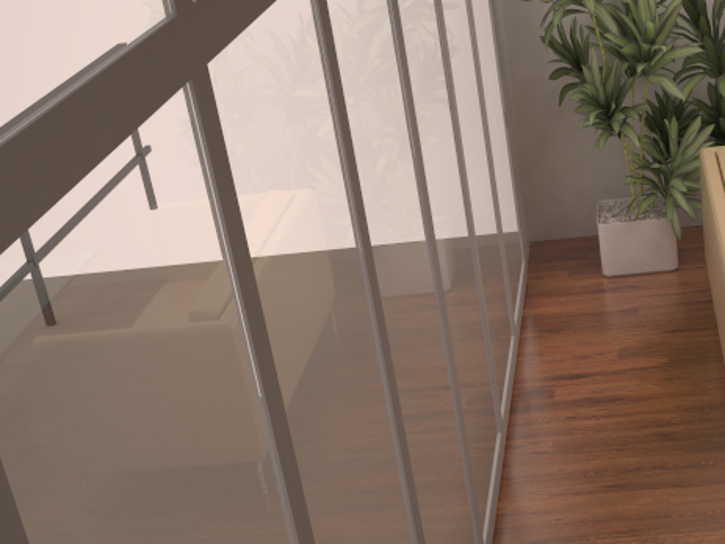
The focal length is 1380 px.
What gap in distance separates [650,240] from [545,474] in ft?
7.35

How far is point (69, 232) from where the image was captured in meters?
1.77

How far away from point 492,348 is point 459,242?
84 centimetres

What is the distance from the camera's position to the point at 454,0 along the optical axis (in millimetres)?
5806

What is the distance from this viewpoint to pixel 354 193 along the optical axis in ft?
11.2

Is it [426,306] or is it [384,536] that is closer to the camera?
[384,536]

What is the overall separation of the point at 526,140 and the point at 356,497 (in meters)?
5.30

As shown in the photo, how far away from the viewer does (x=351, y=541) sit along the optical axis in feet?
9.92

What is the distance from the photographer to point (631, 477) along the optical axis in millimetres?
5557

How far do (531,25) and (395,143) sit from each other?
4.05m

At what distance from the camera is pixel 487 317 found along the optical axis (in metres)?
5.86

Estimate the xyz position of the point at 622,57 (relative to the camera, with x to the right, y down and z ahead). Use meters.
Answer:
(1.44, -1.19, 7.70)

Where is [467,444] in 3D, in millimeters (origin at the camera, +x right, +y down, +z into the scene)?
(368, 607, 4850)

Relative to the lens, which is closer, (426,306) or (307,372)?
(307,372)

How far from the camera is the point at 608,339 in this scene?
22.5ft

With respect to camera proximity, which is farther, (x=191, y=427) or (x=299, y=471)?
(x=299, y=471)

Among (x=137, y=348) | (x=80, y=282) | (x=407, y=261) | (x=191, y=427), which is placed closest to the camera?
(x=80, y=282)

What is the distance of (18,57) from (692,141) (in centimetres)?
599

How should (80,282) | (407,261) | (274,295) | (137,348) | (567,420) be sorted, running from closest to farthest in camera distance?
(80,282) → (137,348) → (274,295) → (407,261) → (567,420)

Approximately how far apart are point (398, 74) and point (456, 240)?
103cm

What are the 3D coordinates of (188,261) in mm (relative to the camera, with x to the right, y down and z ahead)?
(-264, -14, 2189)

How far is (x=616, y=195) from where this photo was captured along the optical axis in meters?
8.19

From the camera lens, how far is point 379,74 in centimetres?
396
